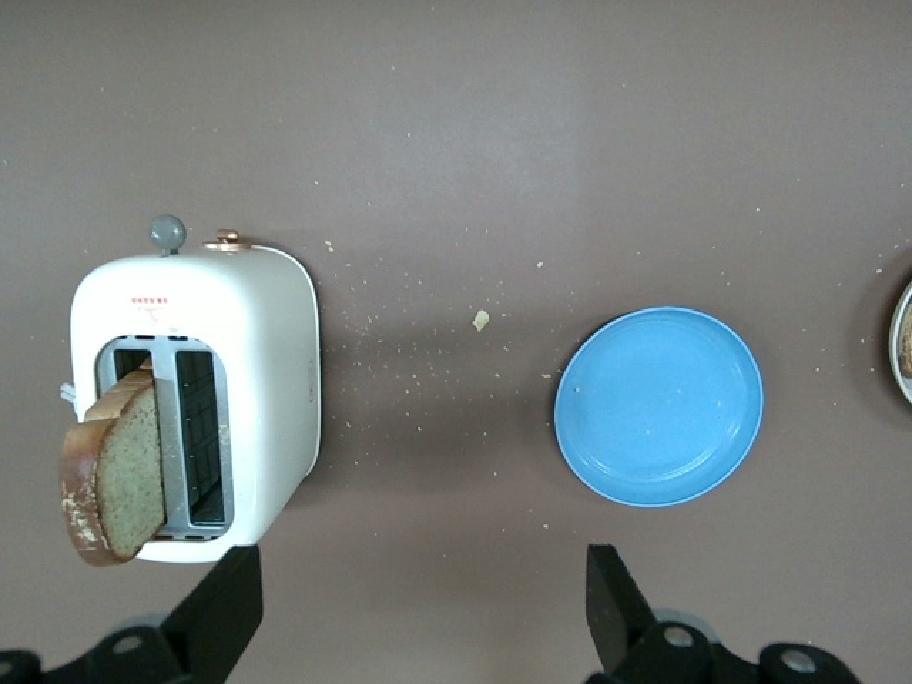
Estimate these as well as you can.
- Which object is farther from the gripper's fingertips in 3D space, the blue plate at (x=660, y=395) or the toaster? Answer in JSON.
- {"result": "blue plate"}
- State whether the toast slice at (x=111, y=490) appears to the left or right of the gripper in the photo. Answer in JSON.
- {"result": "left"}
- Is the toast slice closer to the camera than the blue plate at (x=660, y=395)? Answer closer if so, farther if not. Answer in JSON.
- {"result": "closer"}
